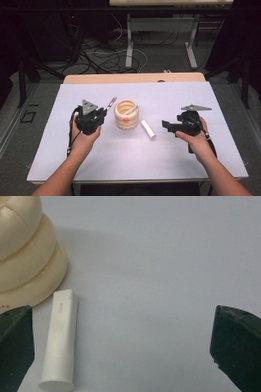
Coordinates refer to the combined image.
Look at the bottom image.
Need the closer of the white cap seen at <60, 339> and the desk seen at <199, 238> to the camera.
the white cap
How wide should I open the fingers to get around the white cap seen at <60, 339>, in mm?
21 millimetres
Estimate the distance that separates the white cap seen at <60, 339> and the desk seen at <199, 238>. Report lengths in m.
0.170 metres
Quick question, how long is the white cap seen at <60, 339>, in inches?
3.5 inches
